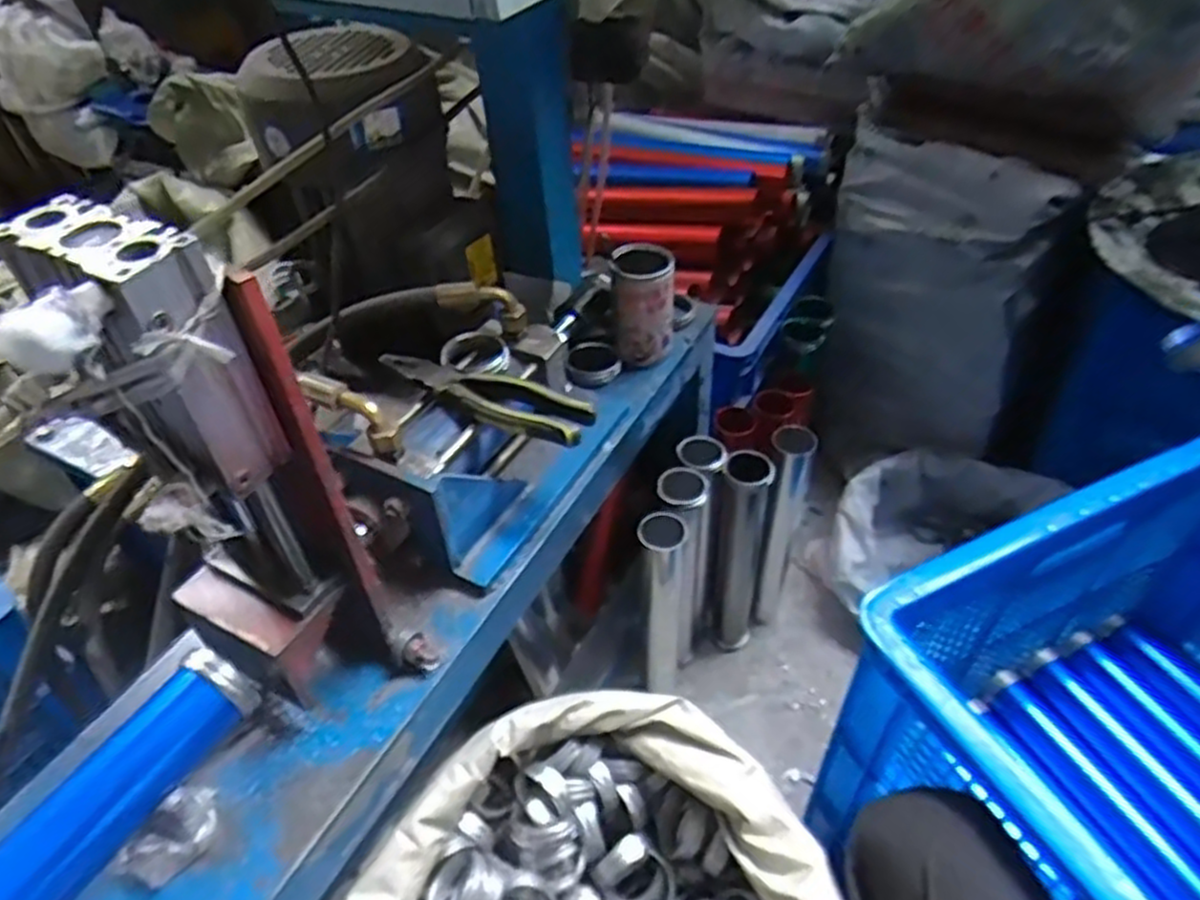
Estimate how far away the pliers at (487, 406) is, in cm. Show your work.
Opposite edges: (379, 360), (595, 420)
Physical size across the line of sight ≈ 18.7 cm
Size in pixels = √((595 − 379)² + (420 − 360)²) = 224 px
Focal length ≈ 760 px
Depth = focal length × physical size ÷ size in pixels = 760 × 18.7 ÷ 224 = 63.4 cm
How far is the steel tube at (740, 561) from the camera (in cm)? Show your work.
Opposite edges: (751, 450), (726, 650)
Physical size across the line of sight ≈ 26.9 cm
Size in pixels = √((751 − 726)² + (650 − 450)²) = 202 px
Depth = focal length × physical size ÷ size in pixels = 760 × 26.9 ÷ 202 = 101.2 cm
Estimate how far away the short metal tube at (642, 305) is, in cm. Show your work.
Opposite edges: (642, 243), (642, 367)
Physical size across the line of sight ≈ 13.0 cm
Size in pixels = 367 − 243 = 124 px
Depth = focal length × physical size ÷ size in pixels = 760 × 13.0 ÷ 124 = 79.7 cm
